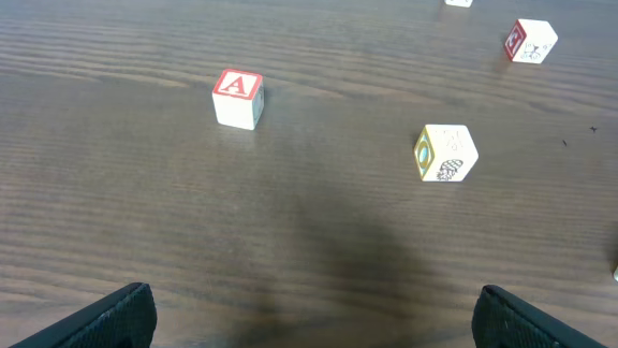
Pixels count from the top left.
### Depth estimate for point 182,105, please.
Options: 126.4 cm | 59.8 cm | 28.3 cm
28.3 cm

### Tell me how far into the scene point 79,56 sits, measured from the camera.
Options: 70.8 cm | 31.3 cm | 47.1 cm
31.3 cm

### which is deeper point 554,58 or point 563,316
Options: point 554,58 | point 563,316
point 554,58

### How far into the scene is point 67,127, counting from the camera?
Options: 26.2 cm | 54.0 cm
26.2 cm

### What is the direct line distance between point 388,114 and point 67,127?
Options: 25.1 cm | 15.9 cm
25.1 cm

